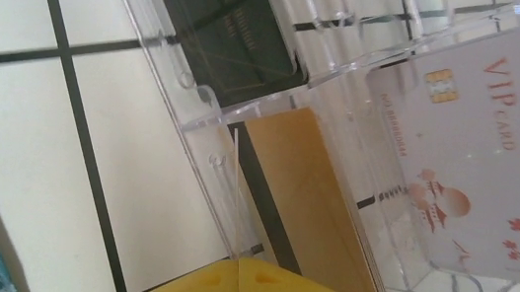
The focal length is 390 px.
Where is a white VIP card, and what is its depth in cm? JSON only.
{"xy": [462, 107], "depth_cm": 14.0}
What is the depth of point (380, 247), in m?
0.219
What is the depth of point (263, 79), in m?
0.139
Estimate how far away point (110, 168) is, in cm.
15.1
